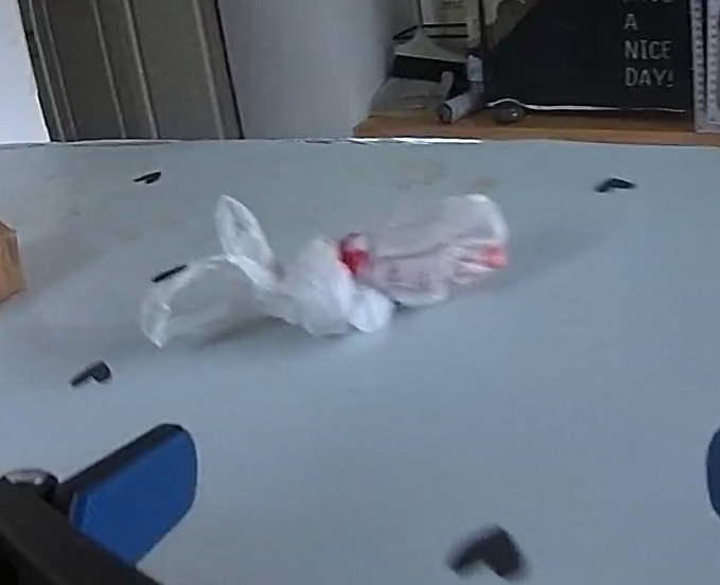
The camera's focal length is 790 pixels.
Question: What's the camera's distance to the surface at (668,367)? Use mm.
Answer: around 349 mm

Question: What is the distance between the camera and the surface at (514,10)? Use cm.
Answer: around 210.4 cm

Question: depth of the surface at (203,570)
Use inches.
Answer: around 11.6 in

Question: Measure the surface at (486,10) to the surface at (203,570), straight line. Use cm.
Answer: around 211.2 cm

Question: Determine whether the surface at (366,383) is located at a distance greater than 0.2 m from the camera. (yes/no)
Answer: yes

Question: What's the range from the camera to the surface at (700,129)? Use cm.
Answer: around 194.3 cm

